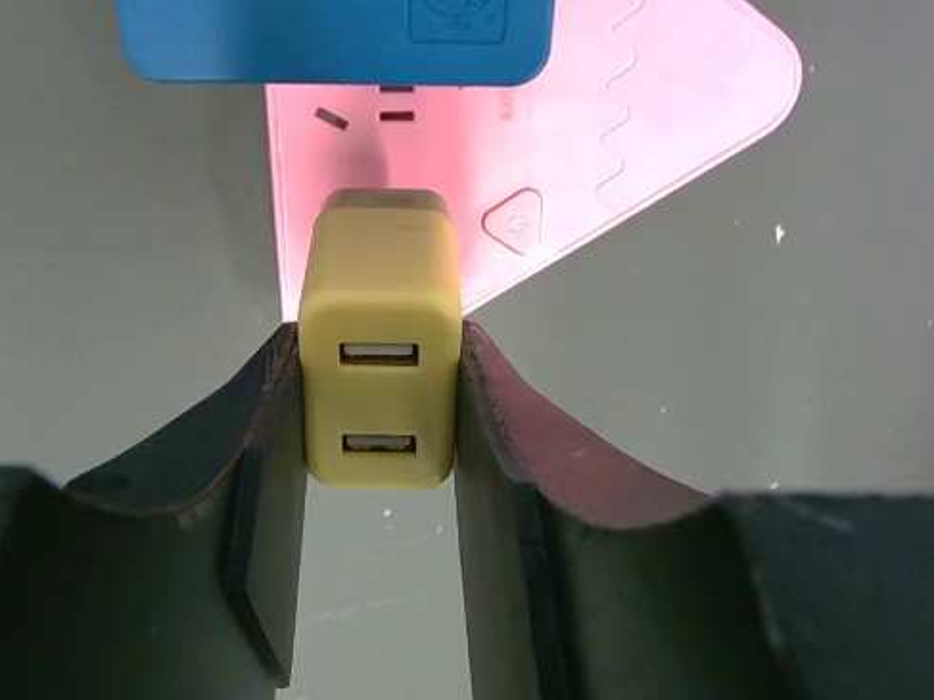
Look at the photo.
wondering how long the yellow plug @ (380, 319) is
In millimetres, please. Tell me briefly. Roughly 55 millimeters.
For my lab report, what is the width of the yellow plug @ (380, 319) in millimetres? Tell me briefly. I'd estimate 26 millimeters.
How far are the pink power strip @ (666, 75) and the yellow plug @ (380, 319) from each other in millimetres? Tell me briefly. My estimate is 87 millimeters.
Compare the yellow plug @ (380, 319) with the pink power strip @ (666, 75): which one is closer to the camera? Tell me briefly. That would be the yellow plug.
